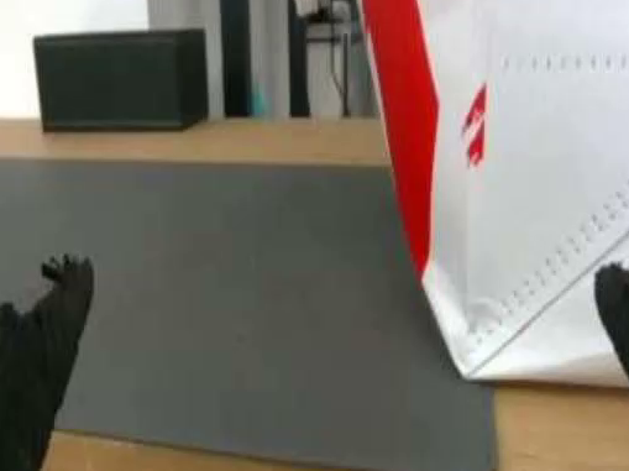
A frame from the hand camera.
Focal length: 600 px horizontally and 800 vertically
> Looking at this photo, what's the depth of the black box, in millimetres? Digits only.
775
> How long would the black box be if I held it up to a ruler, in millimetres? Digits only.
226
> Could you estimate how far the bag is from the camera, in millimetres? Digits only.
210
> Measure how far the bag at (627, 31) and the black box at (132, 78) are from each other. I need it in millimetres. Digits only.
666
